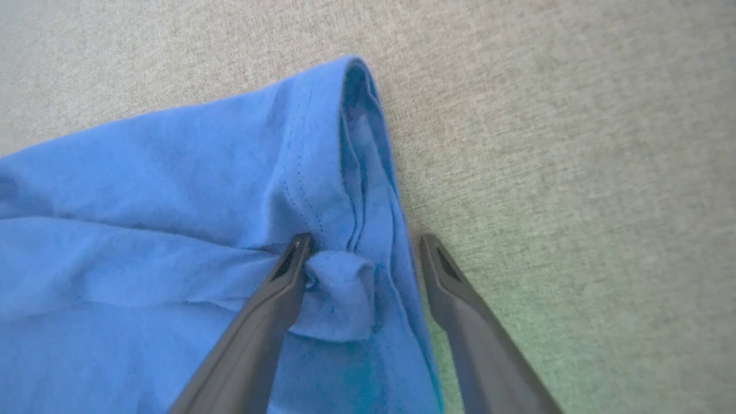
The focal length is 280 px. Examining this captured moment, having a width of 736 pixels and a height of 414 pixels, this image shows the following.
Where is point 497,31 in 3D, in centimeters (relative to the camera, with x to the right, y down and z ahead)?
(4.5, -5.9, 9.5)

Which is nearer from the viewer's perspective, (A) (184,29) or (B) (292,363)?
(B) (292,363)

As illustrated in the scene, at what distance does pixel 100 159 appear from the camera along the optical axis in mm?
111

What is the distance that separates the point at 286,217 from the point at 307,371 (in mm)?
52

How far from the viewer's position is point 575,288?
8.6 cm

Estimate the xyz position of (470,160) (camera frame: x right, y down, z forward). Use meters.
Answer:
(0.034, -0.015, 0.093)

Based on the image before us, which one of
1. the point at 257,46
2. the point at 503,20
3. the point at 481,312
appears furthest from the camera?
the point at 257,46

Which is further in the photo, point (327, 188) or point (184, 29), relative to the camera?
point (184, 29)

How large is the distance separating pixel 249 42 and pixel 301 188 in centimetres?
7.9

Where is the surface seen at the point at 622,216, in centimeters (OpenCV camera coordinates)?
(7.8, 0.3, 8.3)

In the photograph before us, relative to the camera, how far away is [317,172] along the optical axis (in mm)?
84

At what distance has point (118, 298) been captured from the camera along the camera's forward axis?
0.338ft

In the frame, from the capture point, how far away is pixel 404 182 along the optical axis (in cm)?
9.8

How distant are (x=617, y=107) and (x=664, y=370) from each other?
0.269ft

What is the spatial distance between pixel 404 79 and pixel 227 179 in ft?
0.237

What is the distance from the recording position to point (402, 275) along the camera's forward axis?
9.0 cm

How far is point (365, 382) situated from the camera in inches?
3.62

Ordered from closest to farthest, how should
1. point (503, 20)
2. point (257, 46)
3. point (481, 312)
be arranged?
point (481, 312)
point (503, 20)
point (257, 46)

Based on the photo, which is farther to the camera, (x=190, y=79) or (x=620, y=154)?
(x=190, y=79)

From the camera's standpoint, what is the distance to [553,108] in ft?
0.292

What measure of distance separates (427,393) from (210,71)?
0.152m

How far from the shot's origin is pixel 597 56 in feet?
0.286

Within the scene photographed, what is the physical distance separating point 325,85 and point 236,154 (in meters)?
0.040
